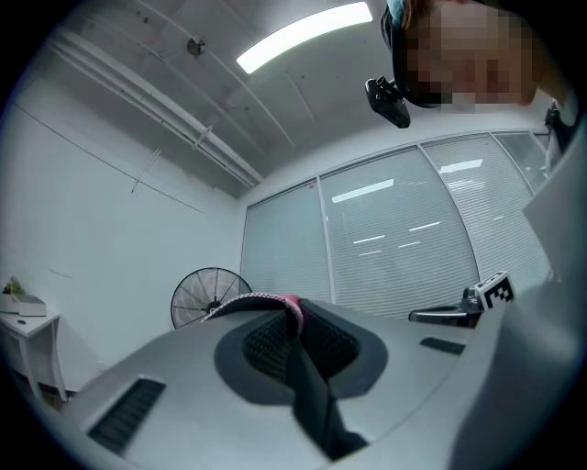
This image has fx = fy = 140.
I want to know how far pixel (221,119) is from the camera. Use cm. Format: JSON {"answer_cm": 154.3}
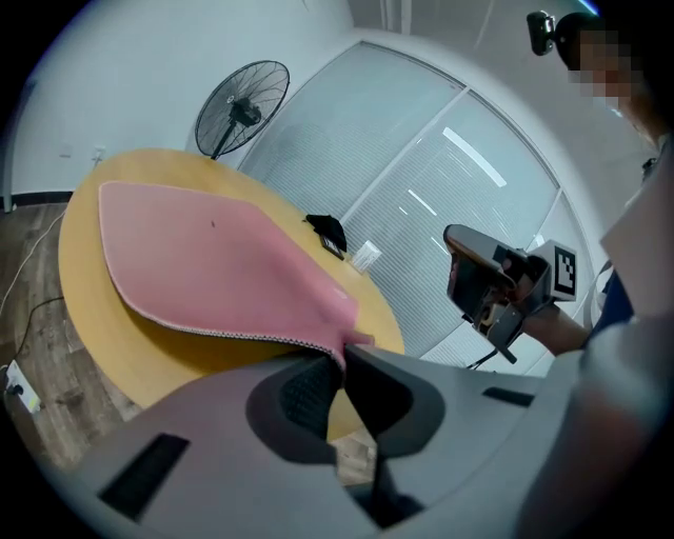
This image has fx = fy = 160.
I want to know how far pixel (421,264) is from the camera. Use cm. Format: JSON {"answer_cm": 93.4}
